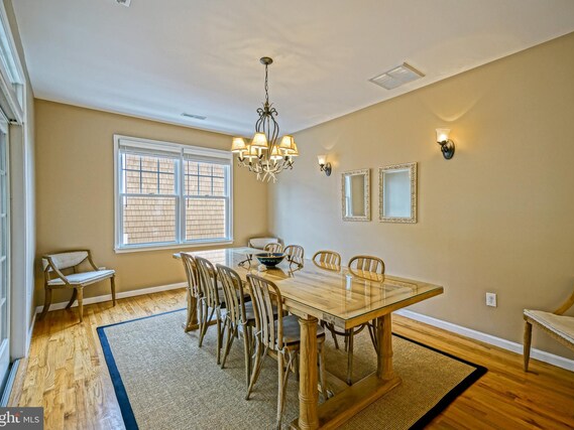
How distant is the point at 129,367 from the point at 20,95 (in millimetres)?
2625

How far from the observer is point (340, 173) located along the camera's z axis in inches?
176

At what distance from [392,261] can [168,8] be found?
345 centimetres

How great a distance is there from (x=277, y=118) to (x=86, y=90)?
2506 mm

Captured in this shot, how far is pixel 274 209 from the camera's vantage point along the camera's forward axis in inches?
234

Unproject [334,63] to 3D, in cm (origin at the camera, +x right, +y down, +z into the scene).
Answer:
(48, -150, 290)

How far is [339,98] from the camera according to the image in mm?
3780

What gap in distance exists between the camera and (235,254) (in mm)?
3798

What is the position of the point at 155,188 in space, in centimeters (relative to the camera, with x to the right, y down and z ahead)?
(-214, -43, 489)

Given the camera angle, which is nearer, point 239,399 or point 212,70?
point 239,399

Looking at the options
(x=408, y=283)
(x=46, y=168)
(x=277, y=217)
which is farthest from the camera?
(x=277, y=217)

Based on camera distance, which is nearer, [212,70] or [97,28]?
[97,28]

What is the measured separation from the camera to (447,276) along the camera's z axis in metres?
3.21

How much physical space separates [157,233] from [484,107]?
4.81 m

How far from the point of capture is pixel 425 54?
271 cm

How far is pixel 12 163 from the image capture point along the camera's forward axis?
2.65 metres

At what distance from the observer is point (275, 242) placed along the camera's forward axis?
5.71 meters

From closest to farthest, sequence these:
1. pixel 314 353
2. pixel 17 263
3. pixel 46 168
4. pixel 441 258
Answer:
pixel 314 353
pixel 17 263
pixel 441 258
pixel 46 168

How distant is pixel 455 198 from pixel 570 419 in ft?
6.51

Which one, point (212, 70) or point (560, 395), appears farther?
point (212, 70)

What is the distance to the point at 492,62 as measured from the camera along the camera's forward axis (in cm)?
279

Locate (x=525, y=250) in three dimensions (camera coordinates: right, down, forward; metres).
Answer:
(2.21, 0.33, 2.65)

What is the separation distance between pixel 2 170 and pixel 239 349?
255 cm
